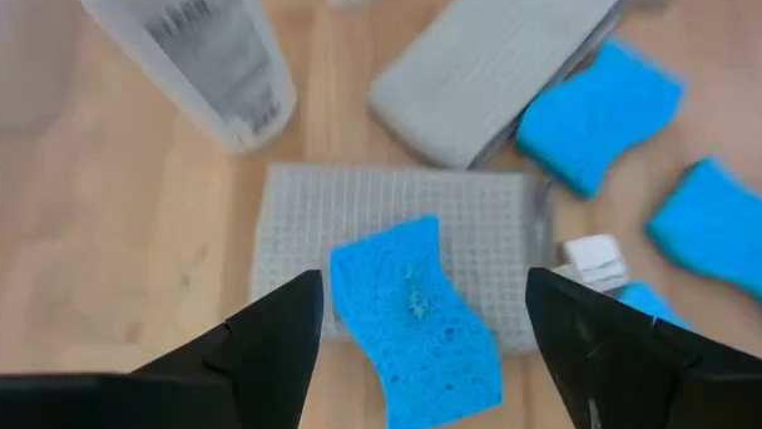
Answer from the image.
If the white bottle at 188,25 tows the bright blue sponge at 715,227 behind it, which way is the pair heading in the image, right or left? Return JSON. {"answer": "left"}
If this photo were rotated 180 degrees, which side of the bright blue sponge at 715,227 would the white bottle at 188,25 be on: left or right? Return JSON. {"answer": "right"}
